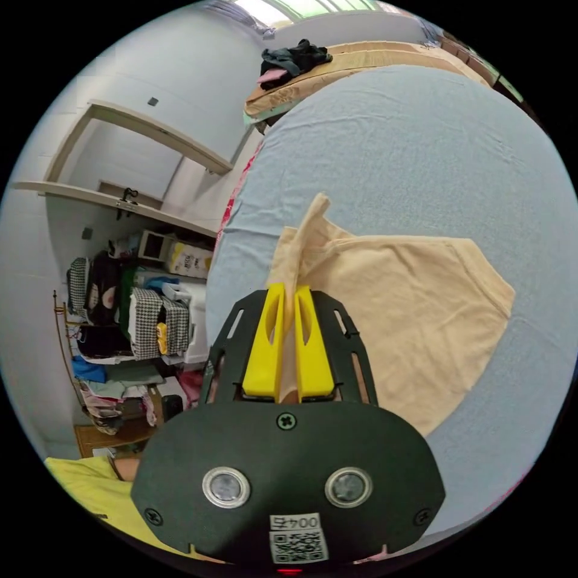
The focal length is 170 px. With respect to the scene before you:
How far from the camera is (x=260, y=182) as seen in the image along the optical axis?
0.763ft

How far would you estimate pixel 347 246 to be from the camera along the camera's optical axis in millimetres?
136

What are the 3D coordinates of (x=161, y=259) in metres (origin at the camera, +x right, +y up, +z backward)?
(-1.146, 0.269, -1.252)

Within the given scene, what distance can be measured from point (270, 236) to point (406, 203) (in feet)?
0.492

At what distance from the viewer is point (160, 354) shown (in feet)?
3.335

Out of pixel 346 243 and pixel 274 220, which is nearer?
pixel 346 243

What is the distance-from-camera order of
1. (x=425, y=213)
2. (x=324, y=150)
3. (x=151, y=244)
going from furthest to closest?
(x=151, y=244) > (x=324, y=150) > (x=425, y=213)

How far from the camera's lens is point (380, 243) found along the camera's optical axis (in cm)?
12.3

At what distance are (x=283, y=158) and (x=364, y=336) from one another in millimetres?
259

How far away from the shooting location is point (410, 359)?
102 mm

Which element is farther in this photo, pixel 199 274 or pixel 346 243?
pixel 199 274

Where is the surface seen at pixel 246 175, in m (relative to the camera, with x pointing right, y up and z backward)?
(-0.078, 0.212, -0.269)

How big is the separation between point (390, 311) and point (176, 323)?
1.240 metres

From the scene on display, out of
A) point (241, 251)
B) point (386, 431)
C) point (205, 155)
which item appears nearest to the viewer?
point (386, 431)

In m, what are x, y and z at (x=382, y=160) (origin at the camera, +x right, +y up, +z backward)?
(0.093, 0.130, -0.126)

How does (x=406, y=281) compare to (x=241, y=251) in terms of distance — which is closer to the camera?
(x=406, y=281)

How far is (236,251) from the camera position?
23.9 cm

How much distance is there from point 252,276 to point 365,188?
0.529ft

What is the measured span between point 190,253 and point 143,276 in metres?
0.448

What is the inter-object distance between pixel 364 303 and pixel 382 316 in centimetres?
1.7

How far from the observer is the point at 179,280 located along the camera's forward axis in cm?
120.3

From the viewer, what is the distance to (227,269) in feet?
0.810

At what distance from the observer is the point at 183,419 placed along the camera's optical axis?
0.041m
